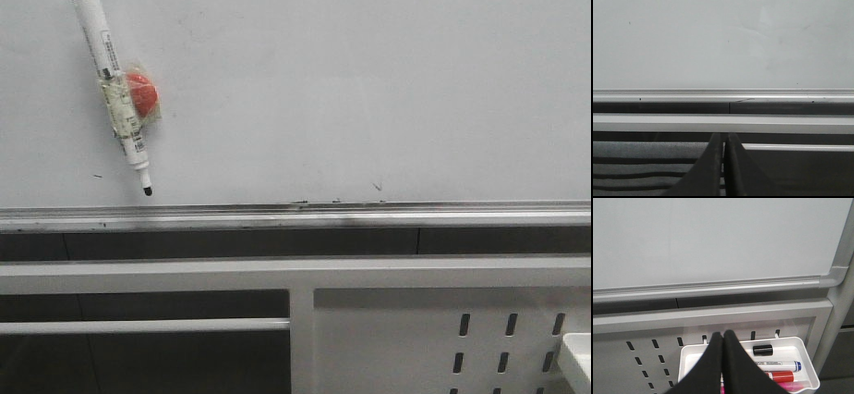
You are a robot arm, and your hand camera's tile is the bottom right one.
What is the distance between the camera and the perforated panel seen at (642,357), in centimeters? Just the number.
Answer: 34.5
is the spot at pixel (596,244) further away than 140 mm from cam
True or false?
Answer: True
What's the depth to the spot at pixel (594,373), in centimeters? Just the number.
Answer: 36.3
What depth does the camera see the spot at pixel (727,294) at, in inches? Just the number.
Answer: 10.7
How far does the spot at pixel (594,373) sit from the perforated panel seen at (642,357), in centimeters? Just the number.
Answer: 10.2
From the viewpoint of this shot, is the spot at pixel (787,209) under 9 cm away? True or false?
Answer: False
